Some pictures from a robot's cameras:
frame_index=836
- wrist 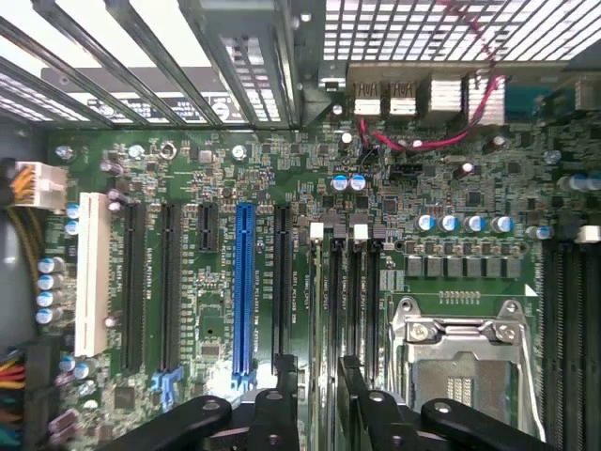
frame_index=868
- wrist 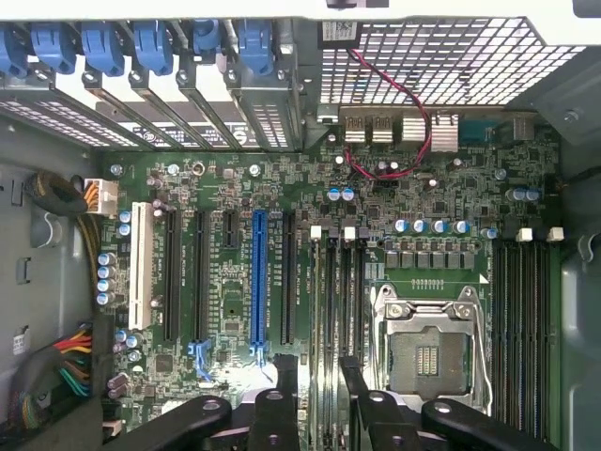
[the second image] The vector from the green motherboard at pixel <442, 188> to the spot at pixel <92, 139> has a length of 9.3 inches.
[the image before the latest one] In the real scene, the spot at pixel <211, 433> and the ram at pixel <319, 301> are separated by 4.7 inches, point to point.
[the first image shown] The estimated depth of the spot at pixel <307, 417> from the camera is 7.8 inches.
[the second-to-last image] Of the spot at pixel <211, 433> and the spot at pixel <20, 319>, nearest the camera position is the spot at pixel <211, 433>.
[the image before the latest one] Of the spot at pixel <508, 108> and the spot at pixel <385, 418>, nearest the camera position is the spot at pixel <385, 418>.
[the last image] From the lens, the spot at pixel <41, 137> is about 8.5 inches away.
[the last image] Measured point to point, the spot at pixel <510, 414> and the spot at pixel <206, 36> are 11.4 inches apart.
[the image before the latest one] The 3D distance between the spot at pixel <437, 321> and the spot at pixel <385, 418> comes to 4.7 inches.
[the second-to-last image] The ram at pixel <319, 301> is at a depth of 7.9 inches.
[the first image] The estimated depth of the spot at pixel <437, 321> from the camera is 7.7 inches.
